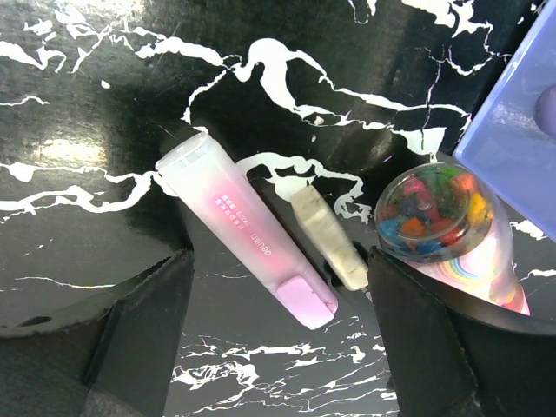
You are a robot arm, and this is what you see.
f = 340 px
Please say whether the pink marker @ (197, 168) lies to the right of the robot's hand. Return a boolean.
False
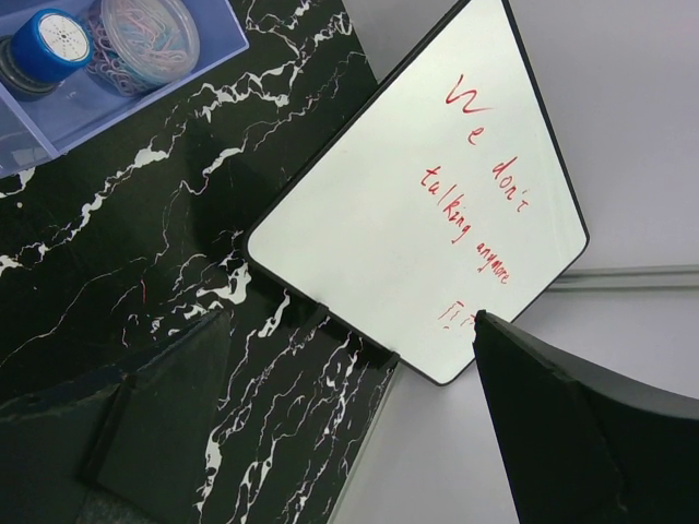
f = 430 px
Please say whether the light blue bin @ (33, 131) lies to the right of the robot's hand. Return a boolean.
False
